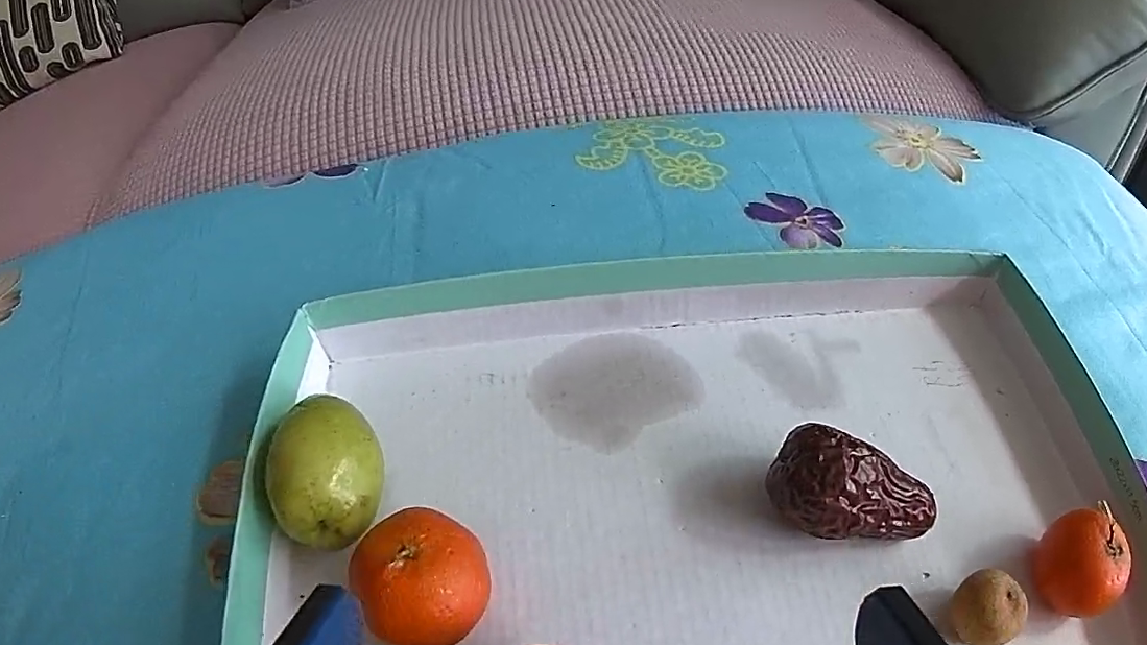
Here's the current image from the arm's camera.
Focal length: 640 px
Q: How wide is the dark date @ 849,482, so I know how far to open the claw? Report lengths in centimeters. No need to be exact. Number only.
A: 3
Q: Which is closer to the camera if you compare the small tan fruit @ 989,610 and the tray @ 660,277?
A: small tan fruit
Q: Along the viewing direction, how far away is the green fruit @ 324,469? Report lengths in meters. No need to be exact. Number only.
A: 0.17
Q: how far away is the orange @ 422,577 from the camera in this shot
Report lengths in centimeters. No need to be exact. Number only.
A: 15
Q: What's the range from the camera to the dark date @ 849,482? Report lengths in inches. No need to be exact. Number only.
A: 7
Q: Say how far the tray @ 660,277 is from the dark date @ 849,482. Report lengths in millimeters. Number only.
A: 103
